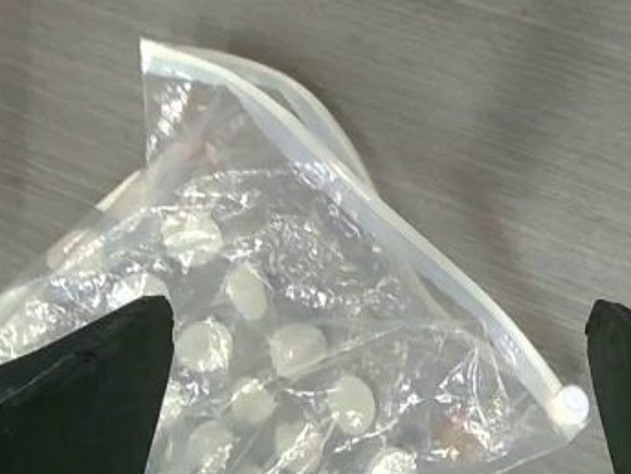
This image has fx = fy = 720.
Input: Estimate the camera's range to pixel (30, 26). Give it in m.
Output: 0.383 metres
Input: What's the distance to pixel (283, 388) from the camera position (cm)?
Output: 37.4 centimetres
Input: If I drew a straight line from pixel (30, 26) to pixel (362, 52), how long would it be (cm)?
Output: 18.0 centimetres
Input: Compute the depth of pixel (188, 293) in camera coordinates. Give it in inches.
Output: 15.0 inches
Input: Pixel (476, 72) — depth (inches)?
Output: 12.0 inches
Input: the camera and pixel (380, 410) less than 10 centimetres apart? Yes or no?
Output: No
